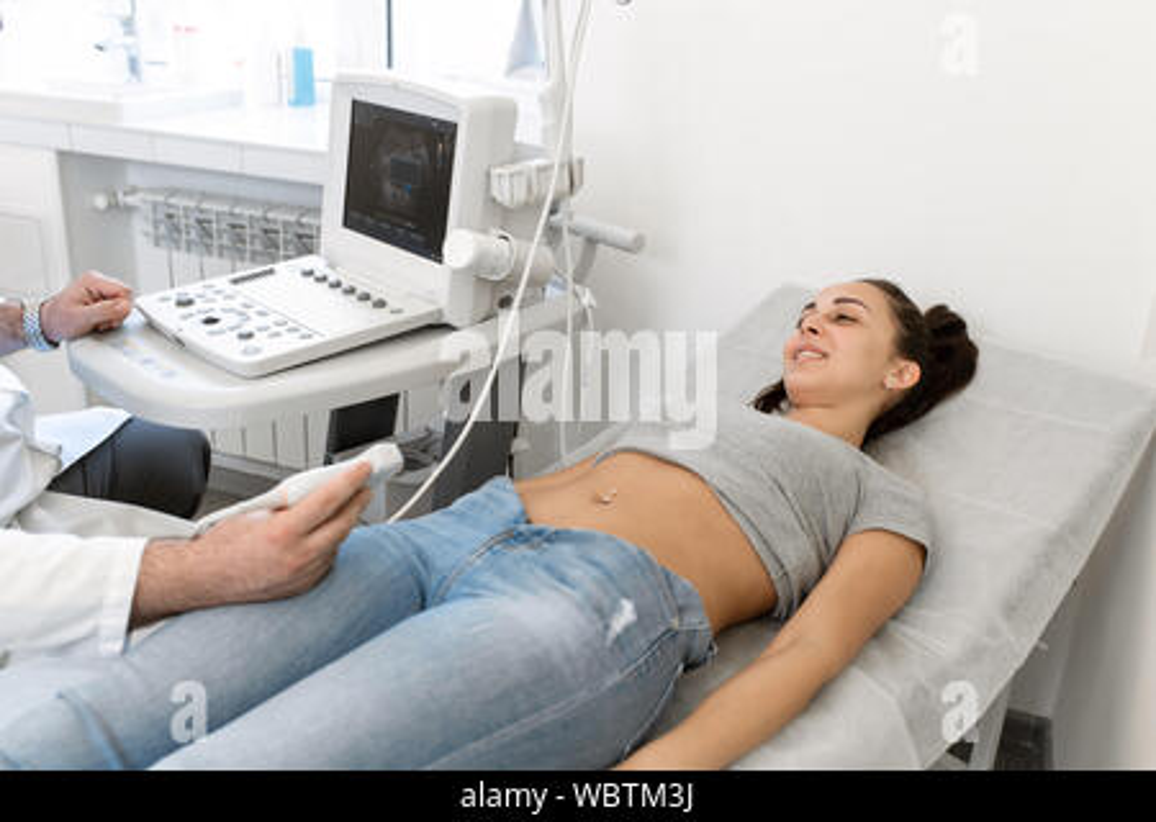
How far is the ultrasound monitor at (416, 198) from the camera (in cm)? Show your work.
Edges: (450, 90), (450, 324)
Actual size ≈ 34.9 cm
Size in the image = 324 − 90 = 234 px
Focal length ≈ 1120 px
Distance from the camera = focal length × actual size / size in the image = 1120 × 34.9 / 234 = 167.0 cm
